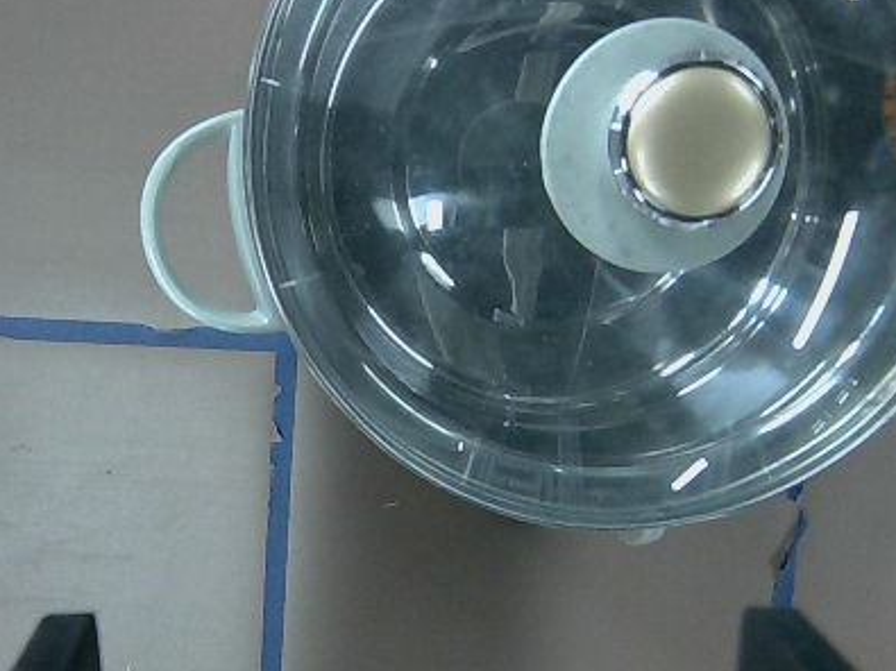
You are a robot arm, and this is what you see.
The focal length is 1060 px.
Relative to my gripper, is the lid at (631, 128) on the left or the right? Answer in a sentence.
The answer is right.
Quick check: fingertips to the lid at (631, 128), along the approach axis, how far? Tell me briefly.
The lid at (631, 128): 5.2 inches.
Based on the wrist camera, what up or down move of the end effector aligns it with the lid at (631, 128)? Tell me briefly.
About 3.1 inches up.
